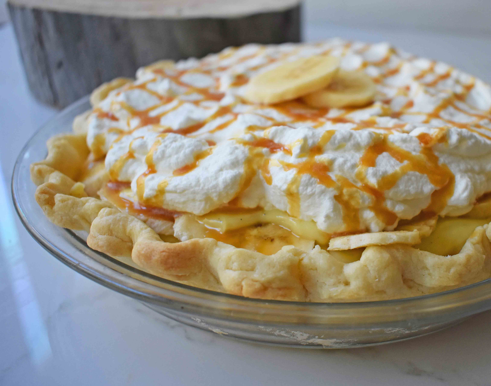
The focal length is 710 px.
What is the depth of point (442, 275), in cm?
22.1
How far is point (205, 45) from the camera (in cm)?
42.3
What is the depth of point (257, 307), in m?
0.213
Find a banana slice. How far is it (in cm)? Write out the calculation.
Pixel: (292, 80)
Endpoints: (244, 95), (339, 64)
Size in the image = sqrt((339 - 244)^2 + (95 - 64)^2) = 100 px
Actual size ≈ 4.0 cm
Distance from the camera = focal length * actual size / size in the image = 710 * 4.0 / 100 = 28.4 cm
